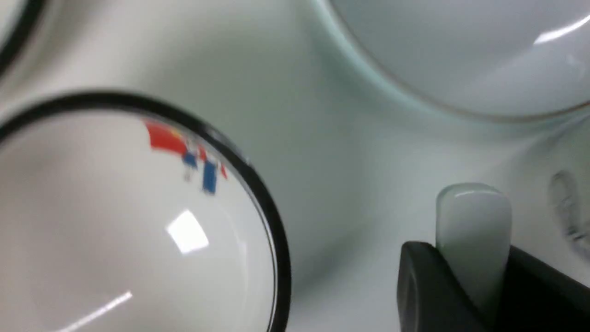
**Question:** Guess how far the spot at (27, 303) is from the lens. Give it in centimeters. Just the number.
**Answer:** 15.1

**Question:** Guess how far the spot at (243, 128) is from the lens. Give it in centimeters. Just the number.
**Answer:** 17.6

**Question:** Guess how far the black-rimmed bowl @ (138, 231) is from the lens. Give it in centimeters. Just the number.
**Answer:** 17.0

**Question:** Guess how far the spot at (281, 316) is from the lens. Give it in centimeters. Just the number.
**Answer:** 13.8

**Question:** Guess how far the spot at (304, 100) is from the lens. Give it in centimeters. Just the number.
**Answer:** 17.3

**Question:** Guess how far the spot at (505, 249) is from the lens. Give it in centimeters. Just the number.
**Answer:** 10.5

